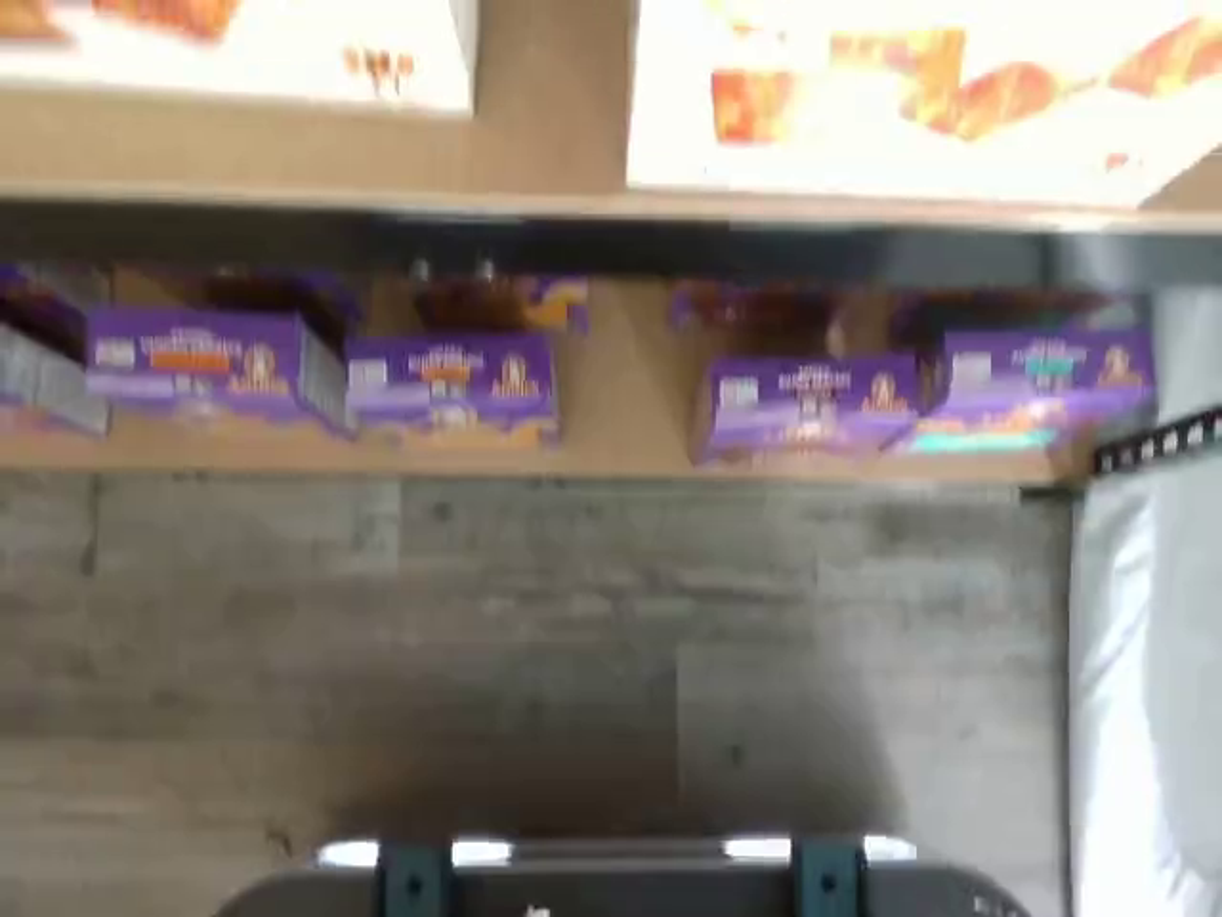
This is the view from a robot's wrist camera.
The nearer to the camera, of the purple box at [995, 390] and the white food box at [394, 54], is the white food box.
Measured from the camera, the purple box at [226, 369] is 76.5cm away.
